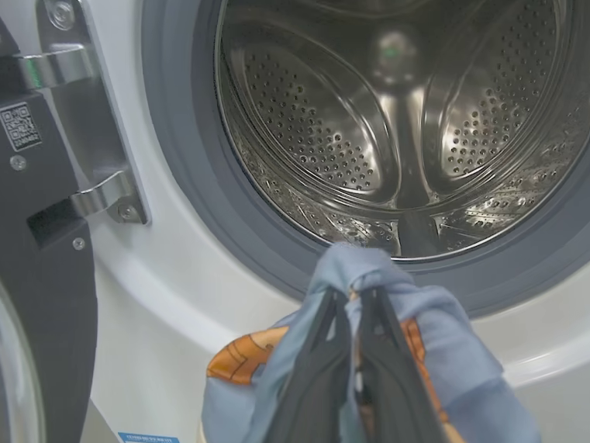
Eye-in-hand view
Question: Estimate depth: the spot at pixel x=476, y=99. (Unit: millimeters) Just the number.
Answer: 510

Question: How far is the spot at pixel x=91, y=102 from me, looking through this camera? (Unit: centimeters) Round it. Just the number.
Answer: 25

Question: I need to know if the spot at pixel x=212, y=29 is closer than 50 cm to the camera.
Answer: yes

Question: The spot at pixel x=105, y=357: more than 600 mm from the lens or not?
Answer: no

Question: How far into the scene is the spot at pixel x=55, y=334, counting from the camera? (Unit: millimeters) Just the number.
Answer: 235

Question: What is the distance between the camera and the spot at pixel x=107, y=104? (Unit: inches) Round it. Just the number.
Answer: 10

